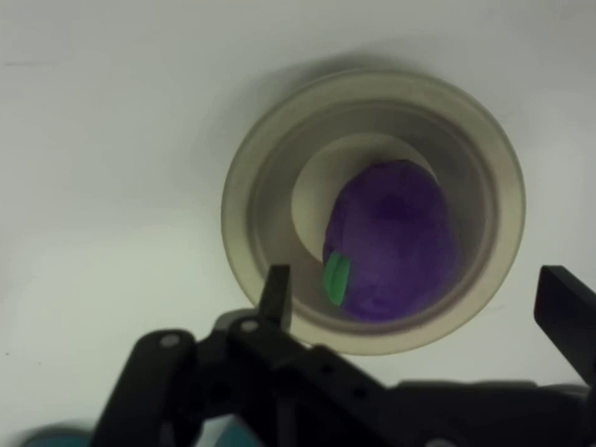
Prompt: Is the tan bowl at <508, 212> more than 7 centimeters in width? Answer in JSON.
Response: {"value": true}

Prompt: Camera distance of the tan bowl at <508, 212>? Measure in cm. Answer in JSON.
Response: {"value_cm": 24}

